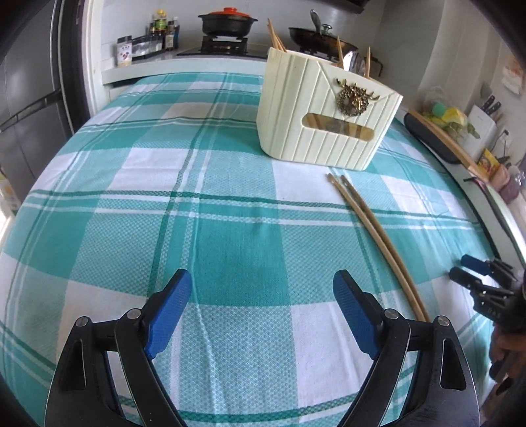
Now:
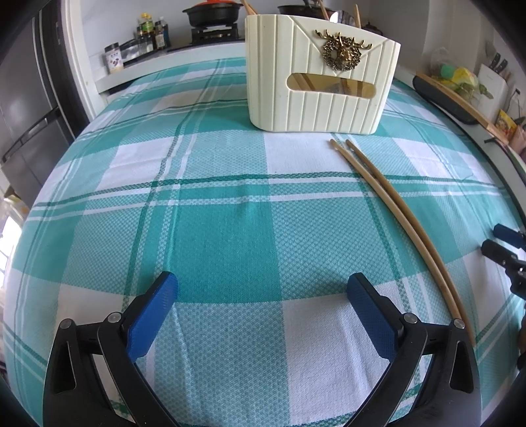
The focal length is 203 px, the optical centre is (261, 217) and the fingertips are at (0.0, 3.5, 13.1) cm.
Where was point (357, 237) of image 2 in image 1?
[347, 259]
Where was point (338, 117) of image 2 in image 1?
[337, 154]
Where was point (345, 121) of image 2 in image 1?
[343, 157]
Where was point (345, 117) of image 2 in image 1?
[343, 154]
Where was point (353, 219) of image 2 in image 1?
[344, 244]
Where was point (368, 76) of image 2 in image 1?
[370, 122]
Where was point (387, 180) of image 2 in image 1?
[373, 214]
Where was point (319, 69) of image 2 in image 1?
[331, 112]
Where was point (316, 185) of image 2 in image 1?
[316, 214]
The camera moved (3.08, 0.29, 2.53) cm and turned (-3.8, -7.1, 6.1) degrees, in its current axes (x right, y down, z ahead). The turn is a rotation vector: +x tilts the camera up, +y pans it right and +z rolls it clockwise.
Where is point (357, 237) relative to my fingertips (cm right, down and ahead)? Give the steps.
Same point in image 1: (347, 259)
Lens distortion: small
Corrected for the turn = (347, 259) rotated by (3.8, 7.1, -6.1) degrees = (381, 236)
Shift in x = 381 - 357 = 24 px
Pixels from centre = 381 - 261 = 120 px
Depth = (focal length × move right - pixels from centre × move ahead) / shift = (203 × 3.08 - 120 × 2.53) / 24 = (625.24 - 303.6) / 24 = 321.64 / 24 = 13.4 cm
Right of the camera ≈ 6.9 cm
Down from the camera ≈ 1.5 cm
Offset = (right, down, depth) - fingertips = (6.9, 1.5, 13.4) - (0.0, 3.5, 13.1) = (6.9, -2.0, 0.3) cm
Between the fingers? no
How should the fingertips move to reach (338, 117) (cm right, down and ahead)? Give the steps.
Same point in image 1: (337, 154)
Lens distortion: too large to triangulate
Depth by eye ≈ 18.7 cm
Right of the camera ≈ 8.2 cm
Down from the camera ≈ -10.7 cm
Offset = (right, down, depth) - fingertips = (8.2, -10.7, 18.7) - (0.0, 3.5, 13.1) = (8.2, -14.2, 5.6) cm
Between the fingers? no
